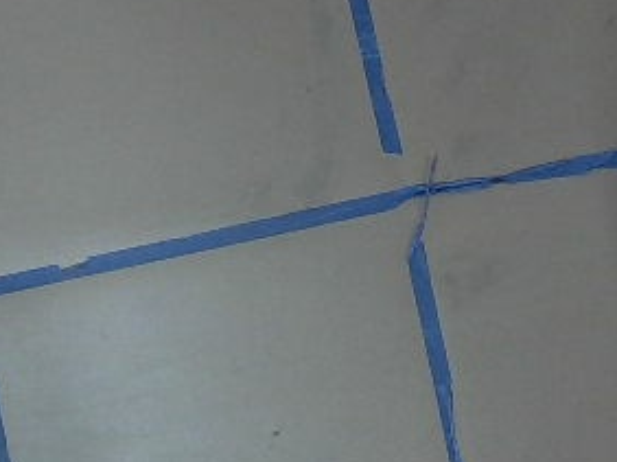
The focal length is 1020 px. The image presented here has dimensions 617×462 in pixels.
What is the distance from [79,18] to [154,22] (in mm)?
41

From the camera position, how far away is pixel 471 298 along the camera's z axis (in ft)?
1.77

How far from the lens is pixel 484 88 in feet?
1.74

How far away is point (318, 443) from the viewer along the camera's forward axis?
1.812ft

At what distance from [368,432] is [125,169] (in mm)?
192

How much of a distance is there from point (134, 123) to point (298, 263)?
116 millimetres

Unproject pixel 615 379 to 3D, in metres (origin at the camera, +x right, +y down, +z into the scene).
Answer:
(0.161, 0.078, 0.538)

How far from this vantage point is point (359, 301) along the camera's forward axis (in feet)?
1.79

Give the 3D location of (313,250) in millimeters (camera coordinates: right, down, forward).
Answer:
(3, 10, 545)

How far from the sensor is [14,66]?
548mm

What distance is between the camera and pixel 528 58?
52.9 centimetres

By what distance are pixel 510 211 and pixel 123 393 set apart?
0.753ft

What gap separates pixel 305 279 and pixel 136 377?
106 mm

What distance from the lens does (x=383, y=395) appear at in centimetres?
54.8

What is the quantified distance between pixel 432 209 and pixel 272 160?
8.9 centimetres

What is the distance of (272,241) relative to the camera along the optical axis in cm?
54.6

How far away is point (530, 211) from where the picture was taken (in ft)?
1.75

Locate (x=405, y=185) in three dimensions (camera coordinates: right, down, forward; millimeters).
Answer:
(52, -25, 538)
